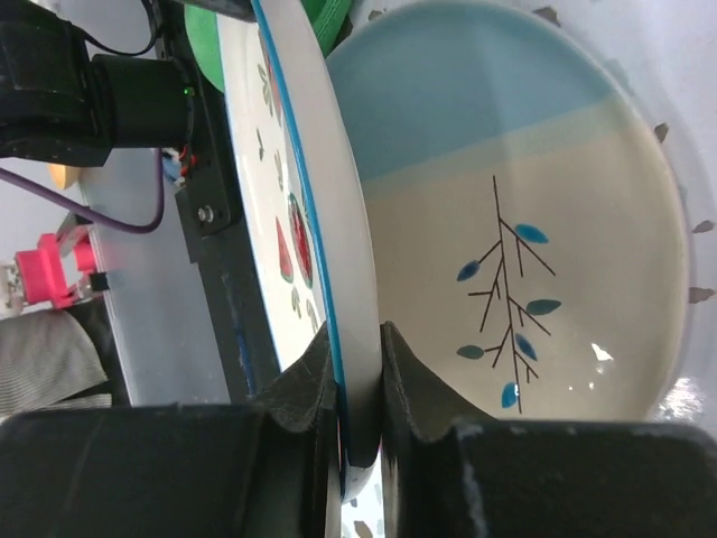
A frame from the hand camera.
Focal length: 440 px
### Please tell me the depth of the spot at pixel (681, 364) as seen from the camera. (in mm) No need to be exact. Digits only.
137

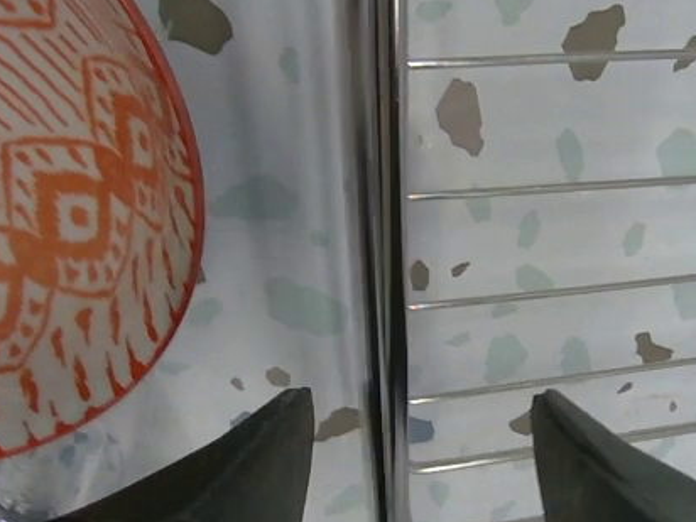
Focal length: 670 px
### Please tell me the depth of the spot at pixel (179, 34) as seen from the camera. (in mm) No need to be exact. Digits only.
160

